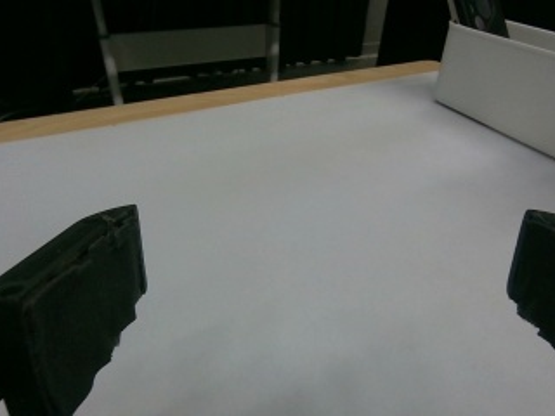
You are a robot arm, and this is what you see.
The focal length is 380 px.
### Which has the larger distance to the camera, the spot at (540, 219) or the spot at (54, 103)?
spot at (54, 103)

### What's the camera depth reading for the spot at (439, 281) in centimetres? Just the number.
23.8

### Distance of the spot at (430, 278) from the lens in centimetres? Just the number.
23.9

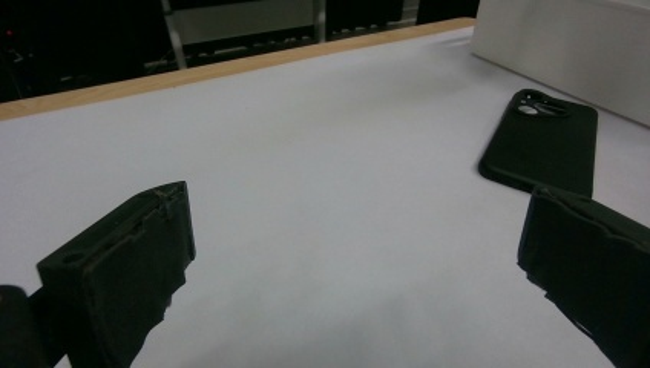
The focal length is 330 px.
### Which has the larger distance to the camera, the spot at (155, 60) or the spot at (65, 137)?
spot at (155, 60)

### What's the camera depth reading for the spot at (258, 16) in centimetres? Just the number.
164.1

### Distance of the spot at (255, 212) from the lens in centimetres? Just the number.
22.9

